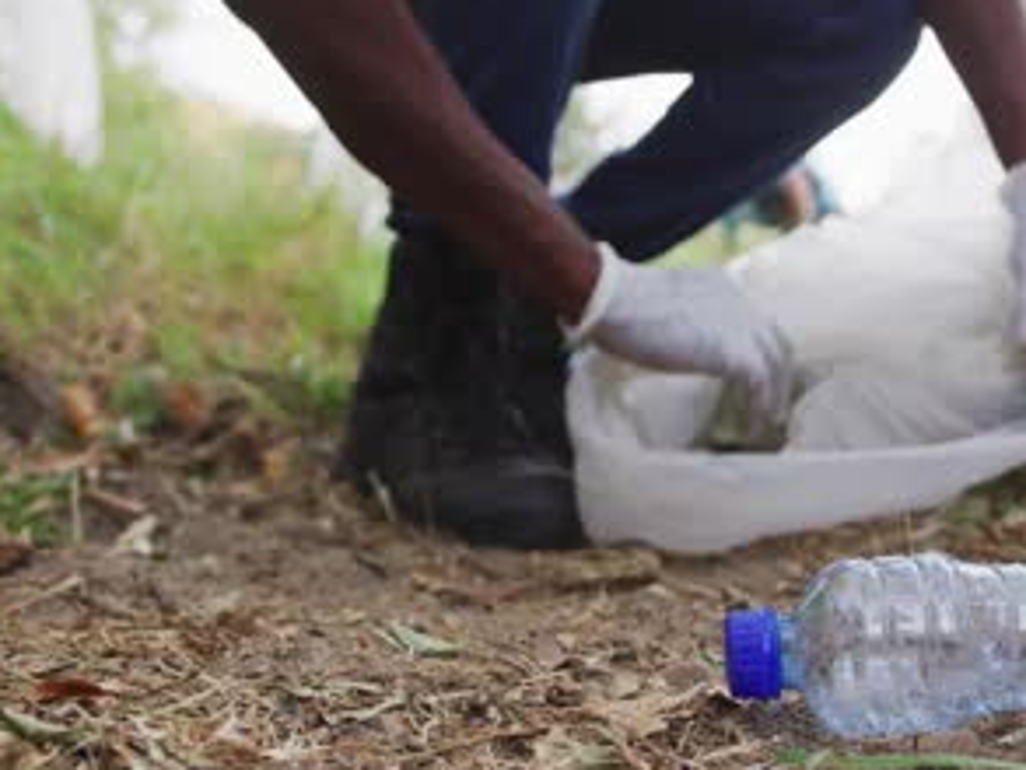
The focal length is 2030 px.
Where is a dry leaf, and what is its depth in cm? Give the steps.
Position in the image: (597, 568)
Endpoints: (534, 572), (660, 565)
Span in pixels = √((660 − 534)² + (572 − 565)²) = 126 px
True span ≈ 7.6 cm
Depth = focal length × true span / span in pixels = 2030 × 7.6 / 126 = 122.4 cm
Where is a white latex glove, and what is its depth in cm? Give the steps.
Position in the image: (691, 330)
Endpoints: (597, 288), (793, 383)
Span in pixels = √((793 − 597)² + (383 − 288)²) = 218 px
True span ≈ 13.7 cm
Depth = focal length × true span / span in pixels = 2030 × 13.7 / 218 = 127.6 cm
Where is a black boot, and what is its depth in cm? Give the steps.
Position in the image: (463, 407)
Endpoints: (407, 236), (505, 544)
Span in pixels = √((505 − 407)² + (544 − 236)²) = 323 px
True span ≈ 21.5 cm
Depth = focal length × true span / span in pixels = 2030 × 21.5 / 323 = 135.1 cm
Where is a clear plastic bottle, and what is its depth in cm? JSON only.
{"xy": [954, 642], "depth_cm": 100.3}
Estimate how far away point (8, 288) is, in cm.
153.1
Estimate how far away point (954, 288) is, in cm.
135.4
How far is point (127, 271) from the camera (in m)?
1.676
